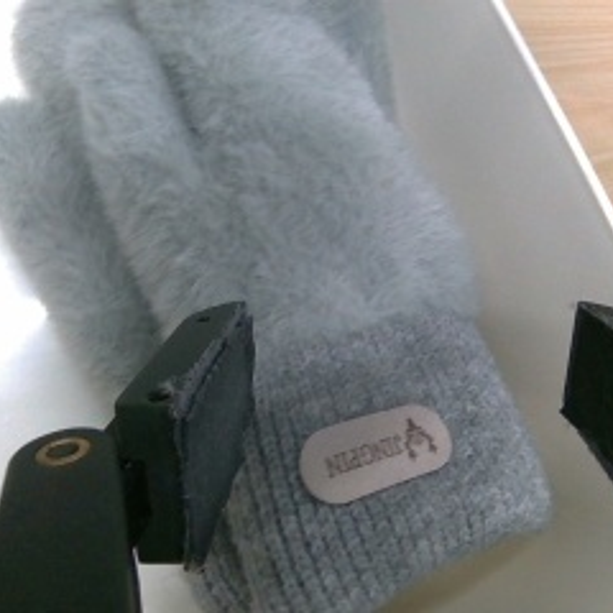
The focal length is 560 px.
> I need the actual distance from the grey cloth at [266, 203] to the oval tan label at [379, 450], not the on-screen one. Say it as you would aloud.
Seven centimetres.
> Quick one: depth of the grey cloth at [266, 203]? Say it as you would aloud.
Fourteen centimetres.
